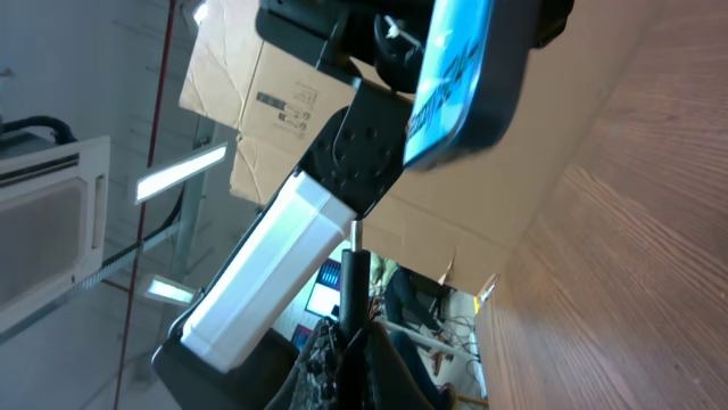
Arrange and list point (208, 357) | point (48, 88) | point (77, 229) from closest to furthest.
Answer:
point (208, 357) < point (77, 229) < point (48, 88)

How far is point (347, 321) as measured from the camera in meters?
0.087

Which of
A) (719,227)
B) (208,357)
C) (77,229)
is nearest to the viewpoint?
(208,357)

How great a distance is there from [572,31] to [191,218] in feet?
14.285

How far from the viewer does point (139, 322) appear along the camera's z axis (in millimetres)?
4373

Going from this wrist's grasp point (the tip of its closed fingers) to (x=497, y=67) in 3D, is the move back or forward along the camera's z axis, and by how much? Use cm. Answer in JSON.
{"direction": "back", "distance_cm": 4.3}

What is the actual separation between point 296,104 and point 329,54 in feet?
2.045

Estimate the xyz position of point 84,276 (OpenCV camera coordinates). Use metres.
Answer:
(-1.985, 0.522, 2.627)

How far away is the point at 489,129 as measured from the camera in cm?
5.4

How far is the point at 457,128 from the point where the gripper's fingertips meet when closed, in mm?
62

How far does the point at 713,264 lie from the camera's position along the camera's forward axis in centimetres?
36.9

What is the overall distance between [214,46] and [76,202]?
202.7cm

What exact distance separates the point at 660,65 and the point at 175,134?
4.221m

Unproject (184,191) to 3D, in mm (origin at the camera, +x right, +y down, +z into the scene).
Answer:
(-2001, -132, 4183)

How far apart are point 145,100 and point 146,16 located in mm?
770

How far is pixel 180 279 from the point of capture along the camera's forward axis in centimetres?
447.7

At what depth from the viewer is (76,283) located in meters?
2.580

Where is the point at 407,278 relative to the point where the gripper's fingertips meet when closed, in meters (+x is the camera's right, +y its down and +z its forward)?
(0.575, 0.880, 4.421)

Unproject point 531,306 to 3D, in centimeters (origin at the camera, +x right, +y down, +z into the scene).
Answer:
(31.4, 18.9, 67.4)

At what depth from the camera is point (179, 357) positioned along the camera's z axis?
0.284 meters

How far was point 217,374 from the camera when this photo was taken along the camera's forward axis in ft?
0.951

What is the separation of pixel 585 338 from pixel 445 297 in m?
4.317

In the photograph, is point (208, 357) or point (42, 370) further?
point (42, 370)

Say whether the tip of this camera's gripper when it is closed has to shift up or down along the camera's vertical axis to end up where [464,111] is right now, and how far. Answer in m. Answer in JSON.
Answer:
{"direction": "up", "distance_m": 0.048}

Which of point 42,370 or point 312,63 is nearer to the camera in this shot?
point 312,63

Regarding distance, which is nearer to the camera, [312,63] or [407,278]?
[312,63]

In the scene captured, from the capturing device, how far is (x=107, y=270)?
3492mm
